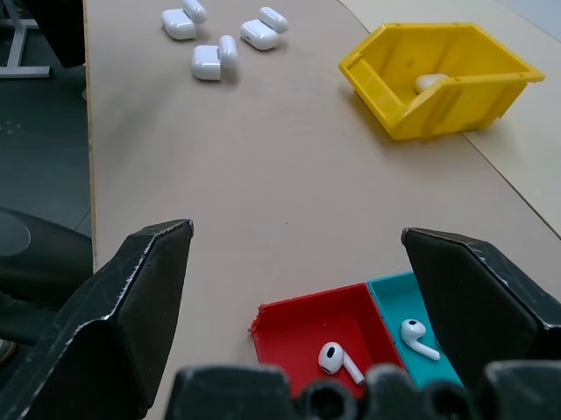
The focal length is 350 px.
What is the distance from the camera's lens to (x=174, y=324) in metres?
0.083

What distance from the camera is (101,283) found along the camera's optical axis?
0.063 m

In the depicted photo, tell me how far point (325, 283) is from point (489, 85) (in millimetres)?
259

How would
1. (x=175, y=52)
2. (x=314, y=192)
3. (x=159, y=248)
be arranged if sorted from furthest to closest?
(x=175, y=52)
(x=314, y=192)
(x=159, y=248)

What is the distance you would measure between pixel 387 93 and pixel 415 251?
290mm

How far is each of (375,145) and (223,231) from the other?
0.186m

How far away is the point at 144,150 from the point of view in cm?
29.9

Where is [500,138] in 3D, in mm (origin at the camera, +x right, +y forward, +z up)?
(256, 394, 81)

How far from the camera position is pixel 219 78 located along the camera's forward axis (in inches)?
14.73

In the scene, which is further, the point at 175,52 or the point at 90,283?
the point at 175,52

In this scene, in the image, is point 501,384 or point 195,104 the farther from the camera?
point 195,104

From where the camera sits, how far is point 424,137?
1.232 ft

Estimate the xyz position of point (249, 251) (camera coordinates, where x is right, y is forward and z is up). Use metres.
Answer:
(-0.020, 0.253, -0.031)

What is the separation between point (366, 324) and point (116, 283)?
0.608 feet

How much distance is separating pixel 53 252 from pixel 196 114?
22.7 cm

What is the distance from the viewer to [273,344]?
211 millimetres

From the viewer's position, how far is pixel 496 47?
0.388 meters

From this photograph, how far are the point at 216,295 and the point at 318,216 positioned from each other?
10.6cm

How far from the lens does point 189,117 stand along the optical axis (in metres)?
0.335

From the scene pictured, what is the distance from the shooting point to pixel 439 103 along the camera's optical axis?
32.9 cm

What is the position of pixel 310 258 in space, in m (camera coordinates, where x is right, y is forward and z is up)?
(0.025, 0.257, -0.036)

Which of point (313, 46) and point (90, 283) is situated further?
point (313, 46)

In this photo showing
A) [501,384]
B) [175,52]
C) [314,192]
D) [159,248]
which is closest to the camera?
[501,384]
